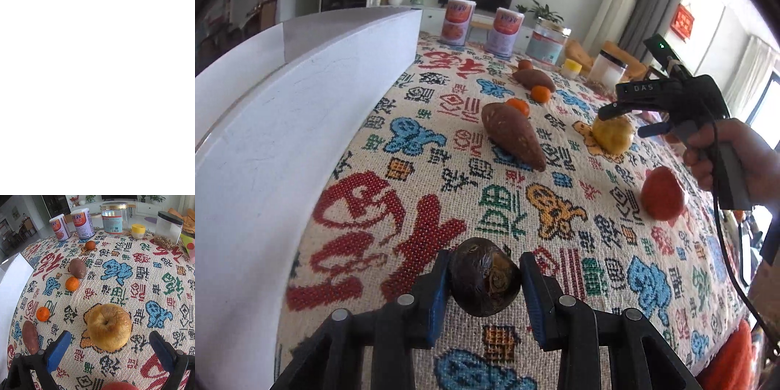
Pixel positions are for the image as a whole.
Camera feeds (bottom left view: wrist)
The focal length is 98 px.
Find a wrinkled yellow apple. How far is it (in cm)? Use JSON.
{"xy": [109, 326], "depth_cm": 11.6}
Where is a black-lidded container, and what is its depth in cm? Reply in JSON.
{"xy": [168, 229], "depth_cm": 18.4}
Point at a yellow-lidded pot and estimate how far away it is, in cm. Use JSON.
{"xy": [138, 231], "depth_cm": 23.1}
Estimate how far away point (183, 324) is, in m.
0.149
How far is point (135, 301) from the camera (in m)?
0.179
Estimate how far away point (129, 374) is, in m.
0.129
